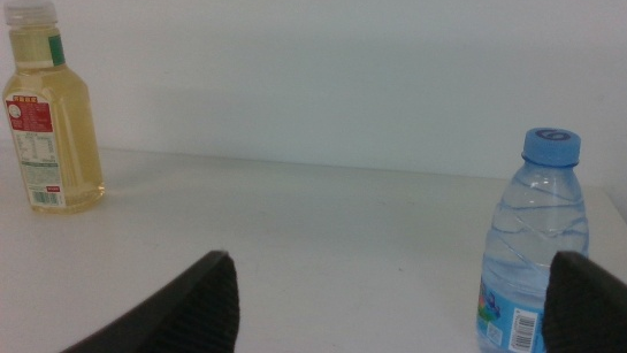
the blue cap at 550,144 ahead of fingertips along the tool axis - 7.3 in
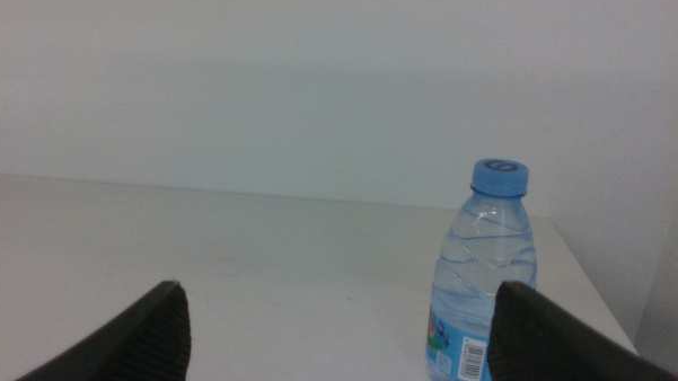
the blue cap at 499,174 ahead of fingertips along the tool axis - 7.3 in
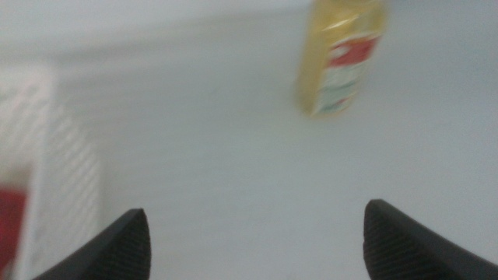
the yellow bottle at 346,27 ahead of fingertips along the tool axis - 8.5 in
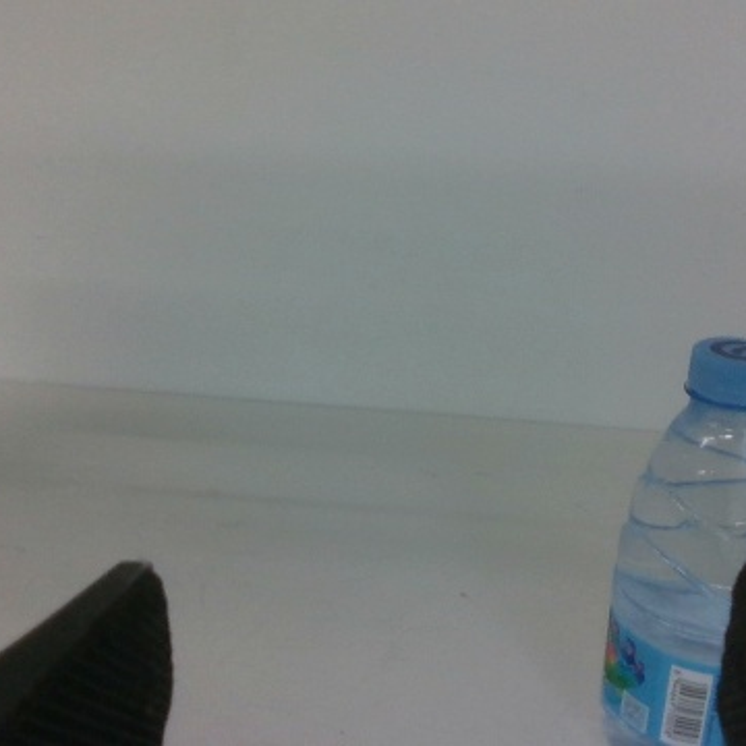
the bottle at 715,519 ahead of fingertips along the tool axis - 6.9 in
